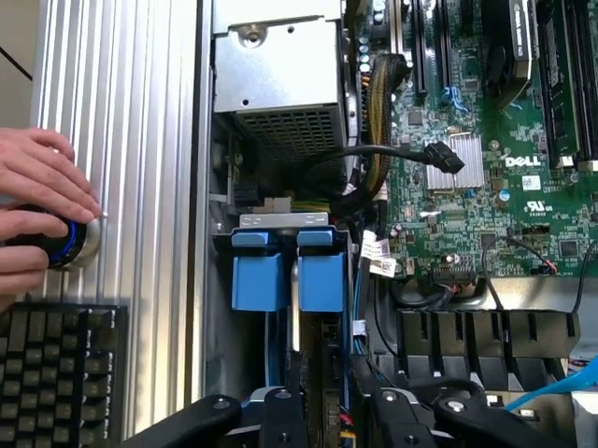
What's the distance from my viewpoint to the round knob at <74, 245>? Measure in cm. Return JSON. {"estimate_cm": 34.8}
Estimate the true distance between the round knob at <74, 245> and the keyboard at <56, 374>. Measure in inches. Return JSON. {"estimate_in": 4.6}
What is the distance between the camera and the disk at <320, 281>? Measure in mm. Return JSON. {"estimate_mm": 176}
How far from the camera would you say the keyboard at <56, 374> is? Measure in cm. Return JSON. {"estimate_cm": 32.2}
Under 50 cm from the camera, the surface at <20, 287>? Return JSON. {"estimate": true}
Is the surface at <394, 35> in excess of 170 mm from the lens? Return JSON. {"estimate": true}
